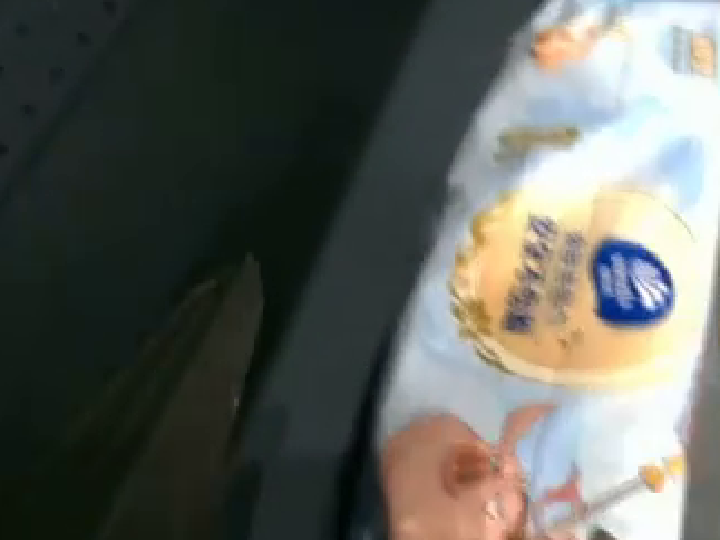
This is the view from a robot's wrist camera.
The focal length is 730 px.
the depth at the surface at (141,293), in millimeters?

Approx. 327 millimeters.

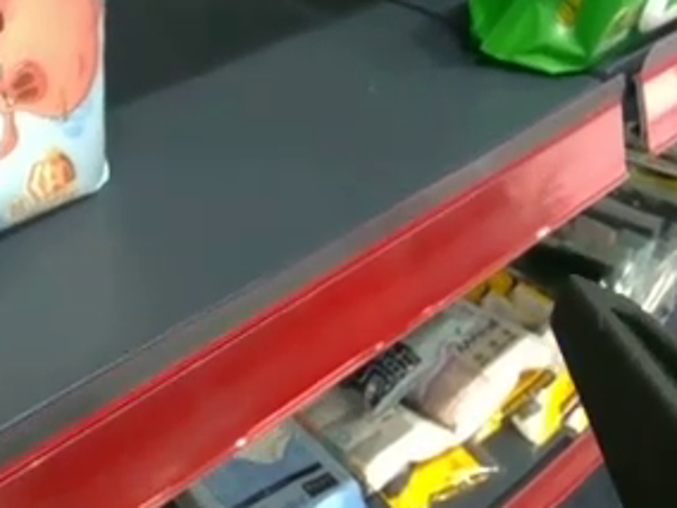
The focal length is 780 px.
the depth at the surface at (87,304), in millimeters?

Approx. 252 millimeters.

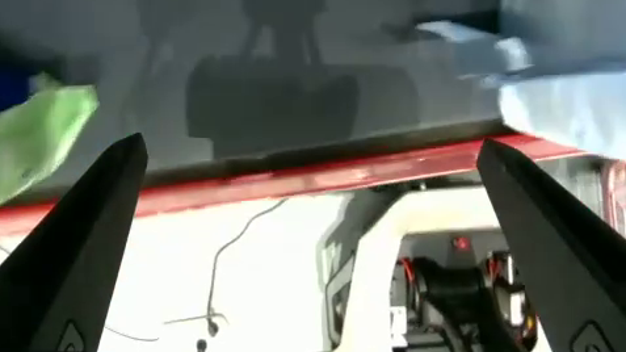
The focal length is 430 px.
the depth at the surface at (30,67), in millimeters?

Approx. 206 millimeters.

